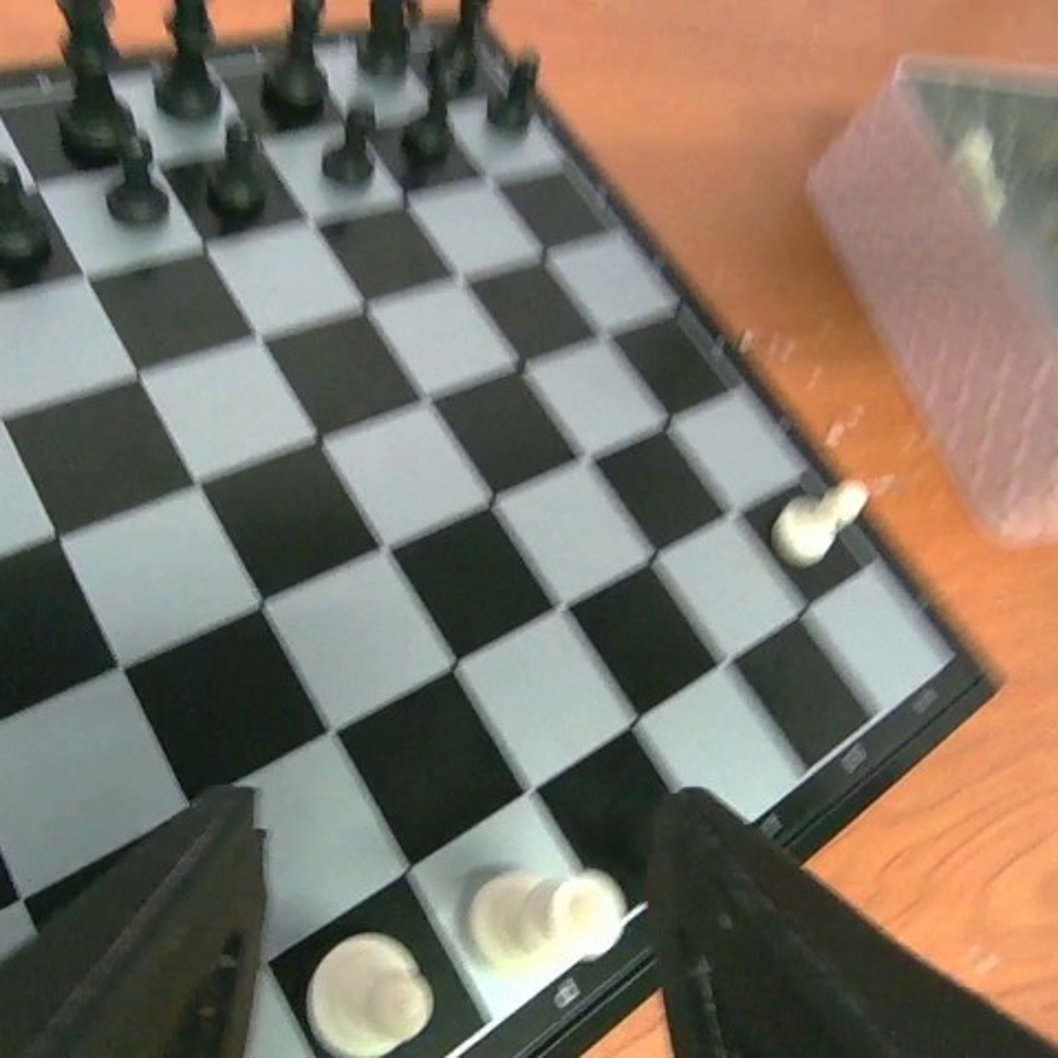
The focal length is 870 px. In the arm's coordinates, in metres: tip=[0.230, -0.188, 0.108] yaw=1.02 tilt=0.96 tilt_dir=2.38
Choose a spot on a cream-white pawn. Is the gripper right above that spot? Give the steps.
Cream-white pawn: at (369, 992)
Spot straight below the gripper: (334, 910)
Offset right in the image ≈ 0.005 m
Offset up in the image ≈ -0.013 m
Image right, in the arm's axes = (cos(yaw), sin(yaw)) = (cos(1.02), sin(1.02)) = (0.523, 0.852)
Image up, in the arm's axes = (-sin(yaw), cos(yaw)) = (-0.852, 0.523)
Move = offset right * image right + offset up * image up = 0.005 * (0.523, 0.852) + (-0.013) * (-0.852, 0.523) = (0.014, -0.003) m
Target = tip + move = (0.230, -0.188) + (0.014, -0.003) = (0.244, -0.191) m
Length of the move = sqrt(0.014^2 + (-0.003)^2) = 0.014 m
Lined up (within 0.02 m)? 0.014 < 0.02, so yes
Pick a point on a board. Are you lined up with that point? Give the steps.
Board: at (362, 505)
Spot straight below the gripper: (334, 910)
Offset right in the image ≈ 0.000 m
Offset up in the image ≈ 0.088 m
Image right, in the arm's axes = (cos(yaw), sin(yaw)) = (cos(1.02), sin(1.02)) = (0.523, 0.852)
Image up, in the arm's axes = (-sin(yaw), cos(yaw)) = (-0.852, 0.523)
Move = offset right * image right + offset up * image up = 0.000 * (0.523, 0.852) + 0.088 * (-0.852, 0.523) = (-0.075, 0.046) m
Target = tip + move = (0.230, -0.188) + (-0.075, 0.046) = (0.155, -0.142) m
Length of the move = sqrt((-0.075)^2 + 0.046^2) = 0.088 m
Lined up (within 0.02 m)? 0.088 >= 0.02, so no
